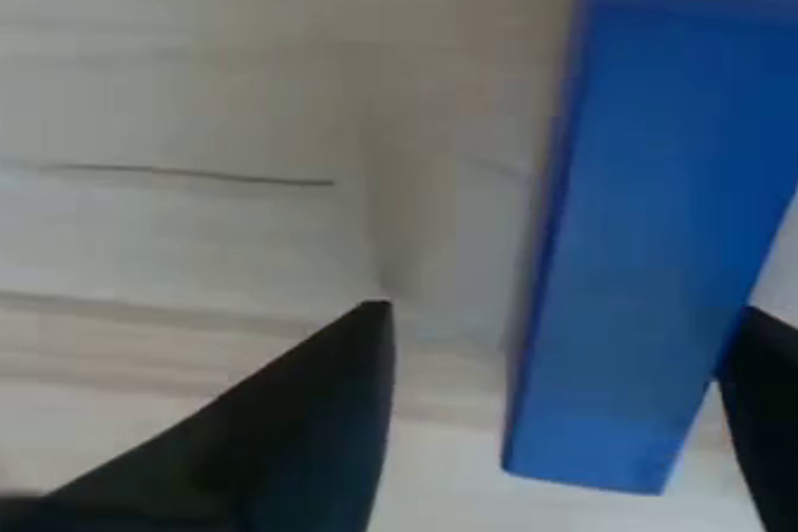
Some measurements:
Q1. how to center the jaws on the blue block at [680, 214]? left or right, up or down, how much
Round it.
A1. 0 inches right and 1 inch up

